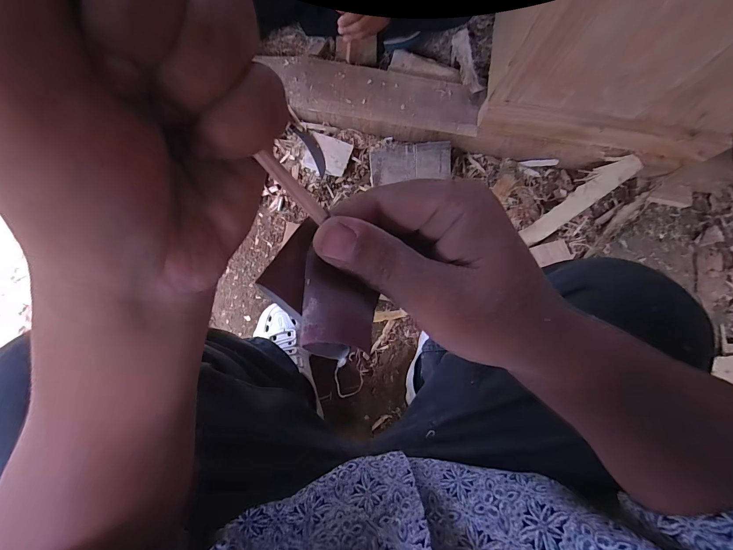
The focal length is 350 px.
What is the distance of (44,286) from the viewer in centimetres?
11.9

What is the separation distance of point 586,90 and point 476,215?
65.3 centimetres

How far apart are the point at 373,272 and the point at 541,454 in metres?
0.257

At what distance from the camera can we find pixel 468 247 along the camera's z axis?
0.478 feet

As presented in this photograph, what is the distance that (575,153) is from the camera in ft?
2.442

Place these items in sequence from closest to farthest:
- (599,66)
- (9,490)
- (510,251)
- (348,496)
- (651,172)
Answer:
1. (510,251)
2. (9,490)
3. (348,496)
4. (599,66)
5. (651,172)

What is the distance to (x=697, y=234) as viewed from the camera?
2.539 ft

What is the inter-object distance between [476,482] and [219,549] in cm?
18.5

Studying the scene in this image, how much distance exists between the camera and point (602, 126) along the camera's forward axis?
68.4 cm

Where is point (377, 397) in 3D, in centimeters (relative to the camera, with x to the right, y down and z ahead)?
(2.2, 24.3, 69.2)

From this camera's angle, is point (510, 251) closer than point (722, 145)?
Yes

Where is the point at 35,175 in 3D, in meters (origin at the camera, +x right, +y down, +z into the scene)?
(-0.090, -0.027, 0.095)

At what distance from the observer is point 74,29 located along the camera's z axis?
0.084 m

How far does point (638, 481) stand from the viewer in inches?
9.02

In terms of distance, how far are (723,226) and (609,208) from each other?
0.257 metres

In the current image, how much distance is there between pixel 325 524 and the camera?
10.36 inches

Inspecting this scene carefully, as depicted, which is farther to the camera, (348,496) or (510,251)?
(348,496)

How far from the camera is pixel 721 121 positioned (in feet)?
2.084

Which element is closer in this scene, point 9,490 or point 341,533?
point 9,490

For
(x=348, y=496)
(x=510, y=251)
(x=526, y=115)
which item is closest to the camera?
(x=510, y=251)

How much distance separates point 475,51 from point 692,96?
0.448 m

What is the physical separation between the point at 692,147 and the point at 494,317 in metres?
0.862

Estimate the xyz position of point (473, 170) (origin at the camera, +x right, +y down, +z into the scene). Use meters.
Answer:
(0.239, -0.232, 0.777)
